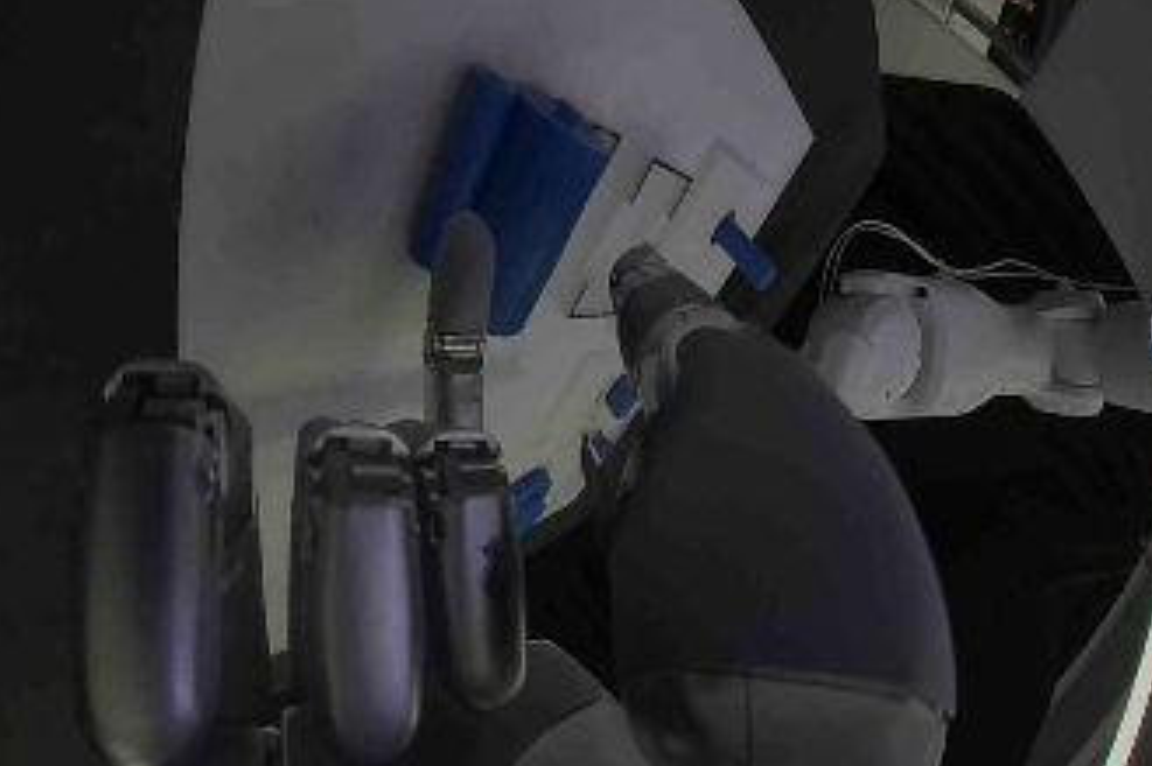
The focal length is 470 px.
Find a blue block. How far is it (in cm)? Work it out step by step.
Pixel: (516, 162)
Edges: (476, 192), (564, 236)
Apparent size = √((564 - 476)² + (236 - 192)²) = 98 px
True size ≈ 2.7 cm
Depth = focal length · true size / apparent size = 470 · 2.7 / 98 = 12.9 cm
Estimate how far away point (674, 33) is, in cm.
15.8
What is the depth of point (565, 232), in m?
0.137
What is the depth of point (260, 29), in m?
0.082
